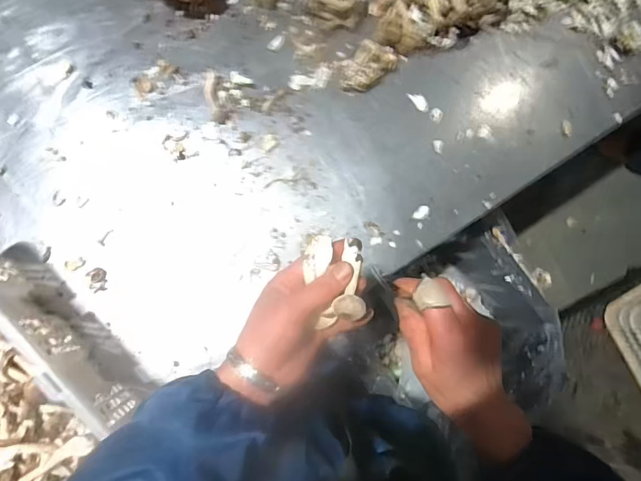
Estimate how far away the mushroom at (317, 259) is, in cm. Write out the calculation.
Opposite edges: (316, 235), (313, 280)
Physical span ≈ 3.9 cm
Apparent span = √((316 − 313)² + (280 − 235)²) = 45 px
Focal length ≈ 430 px
Depth = focal length × physical span ÷ apparent span = 430 × 3.9 ÷ 45 = 37.3 cm
